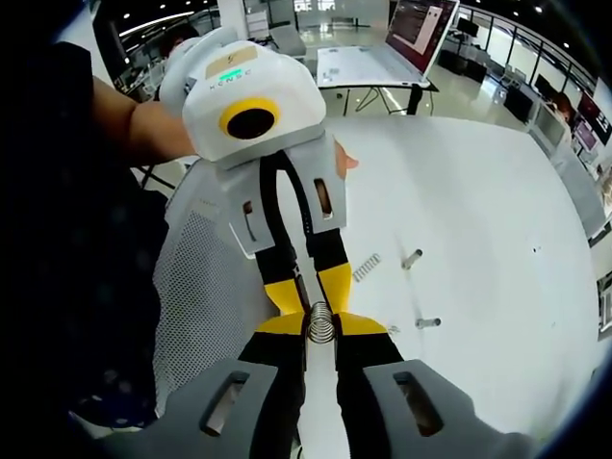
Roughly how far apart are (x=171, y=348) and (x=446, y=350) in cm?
37.6

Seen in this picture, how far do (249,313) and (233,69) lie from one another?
0.303m

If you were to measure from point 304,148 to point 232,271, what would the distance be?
227mm

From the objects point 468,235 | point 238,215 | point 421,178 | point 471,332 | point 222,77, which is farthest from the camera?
point 421,178

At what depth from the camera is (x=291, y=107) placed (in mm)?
79

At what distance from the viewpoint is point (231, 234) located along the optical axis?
297 mm

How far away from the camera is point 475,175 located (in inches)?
14.35

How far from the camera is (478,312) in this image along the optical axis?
0.767ft

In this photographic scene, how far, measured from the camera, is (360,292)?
0.290 m

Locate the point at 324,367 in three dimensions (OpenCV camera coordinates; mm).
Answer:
(25, 197, 243)

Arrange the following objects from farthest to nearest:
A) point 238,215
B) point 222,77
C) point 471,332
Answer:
point 471,332
point 238,215
point 222,77

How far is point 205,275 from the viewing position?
23.8cm

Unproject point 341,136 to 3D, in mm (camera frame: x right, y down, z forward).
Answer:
(86, -231, 464)

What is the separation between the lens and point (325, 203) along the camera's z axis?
0.408ft

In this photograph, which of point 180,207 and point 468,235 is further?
point 468,235

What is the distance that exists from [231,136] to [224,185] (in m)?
0.047

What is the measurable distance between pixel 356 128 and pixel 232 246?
417 millimetres

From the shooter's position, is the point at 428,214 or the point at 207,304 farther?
the point at 428,214

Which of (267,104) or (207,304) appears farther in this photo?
(207,304)

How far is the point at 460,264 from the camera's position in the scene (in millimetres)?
281

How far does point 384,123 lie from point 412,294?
444 millimetres

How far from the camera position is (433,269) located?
0.940 ft

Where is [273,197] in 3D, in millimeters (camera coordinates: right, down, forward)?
(-22, -22, 140)
